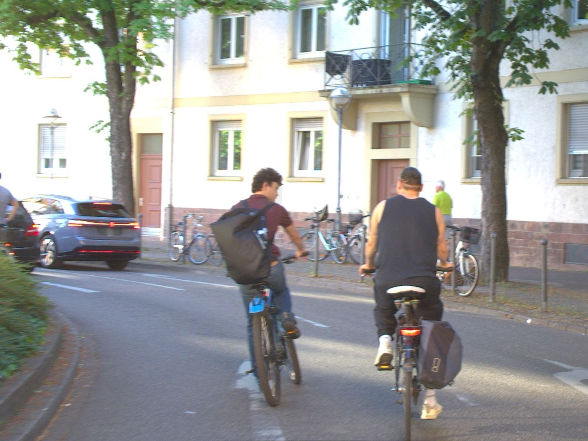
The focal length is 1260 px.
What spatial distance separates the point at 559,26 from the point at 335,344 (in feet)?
31.4

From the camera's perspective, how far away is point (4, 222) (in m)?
20.7

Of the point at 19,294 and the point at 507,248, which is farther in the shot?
the point at 507,248

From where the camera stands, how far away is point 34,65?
3340cm

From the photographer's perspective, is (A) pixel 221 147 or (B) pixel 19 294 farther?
(A) pixel 221 147

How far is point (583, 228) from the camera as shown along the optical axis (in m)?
24.9

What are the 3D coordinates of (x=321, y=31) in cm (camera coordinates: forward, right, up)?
(3270, 70, 487)

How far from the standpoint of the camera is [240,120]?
34419 millimetres

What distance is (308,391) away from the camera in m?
10.1

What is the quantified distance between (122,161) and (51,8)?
4.28 m

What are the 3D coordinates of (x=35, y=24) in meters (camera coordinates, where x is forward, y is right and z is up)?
(32.20, -6.61, 4.97)

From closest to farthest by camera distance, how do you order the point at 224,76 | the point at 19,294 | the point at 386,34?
the point at 19,294 < the point at 386,34 < the point at 224,76

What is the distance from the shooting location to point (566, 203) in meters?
25.5

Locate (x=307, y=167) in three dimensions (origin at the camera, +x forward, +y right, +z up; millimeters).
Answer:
(32751, 349, 1365)

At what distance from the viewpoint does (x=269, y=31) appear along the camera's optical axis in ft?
110

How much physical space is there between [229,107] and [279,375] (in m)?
25.7

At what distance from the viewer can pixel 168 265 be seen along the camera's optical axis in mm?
27701

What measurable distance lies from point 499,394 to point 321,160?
73.5ft

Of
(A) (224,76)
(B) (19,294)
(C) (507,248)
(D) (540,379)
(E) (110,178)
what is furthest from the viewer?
(E) (110,178)

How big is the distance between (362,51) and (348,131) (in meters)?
2.00

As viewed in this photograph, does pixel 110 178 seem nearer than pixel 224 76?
No

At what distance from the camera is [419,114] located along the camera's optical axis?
28.5 metres

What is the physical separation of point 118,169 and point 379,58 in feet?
33.6
